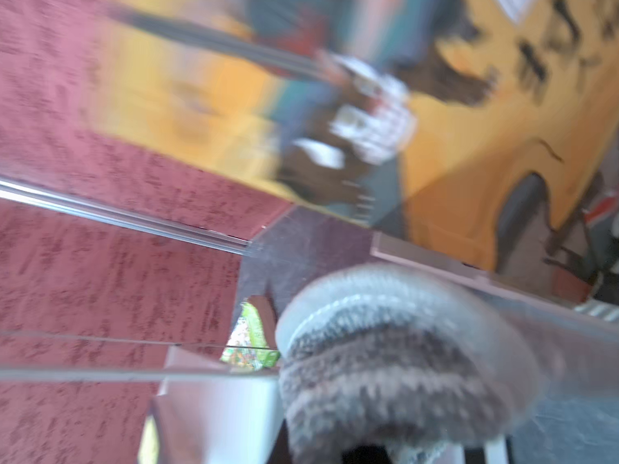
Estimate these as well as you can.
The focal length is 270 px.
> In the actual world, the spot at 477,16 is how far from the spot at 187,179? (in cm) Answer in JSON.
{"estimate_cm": 59.6}
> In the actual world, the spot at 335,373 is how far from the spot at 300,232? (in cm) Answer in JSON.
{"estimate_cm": 46.0}
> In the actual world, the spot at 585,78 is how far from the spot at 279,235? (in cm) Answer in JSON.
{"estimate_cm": 54.8}
